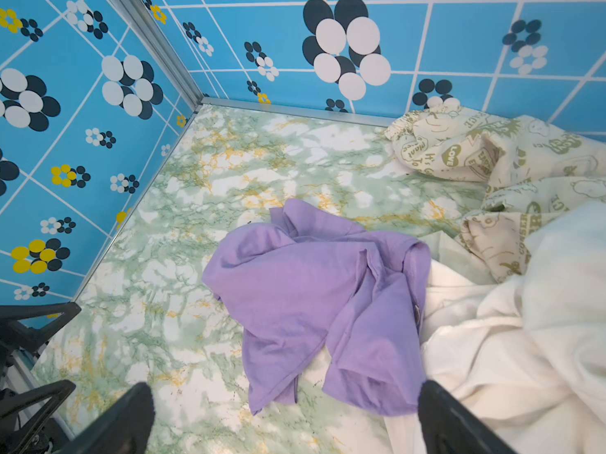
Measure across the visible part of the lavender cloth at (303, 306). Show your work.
Physical size ≈ 27.4 cm
Endpoints: (225, 305), (422, 308)
Size in the image = √((422 − 225)² + (308 − 305)²) = 197 px
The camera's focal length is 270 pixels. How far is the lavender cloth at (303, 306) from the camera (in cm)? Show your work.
Distance from the camera = focal length × physical size ÷ size in the image = 270 × 27.4 ÷ 197 = 37.6 cm
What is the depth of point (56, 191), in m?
0.605
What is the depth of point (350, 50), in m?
0.474
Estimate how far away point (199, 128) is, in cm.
71.7
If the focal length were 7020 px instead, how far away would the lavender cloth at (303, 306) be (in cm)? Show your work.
Distance from the camera = focal length × physical size ÷ size in the image = 7020 × 27.4 ÷ 197 = 976.4 cm
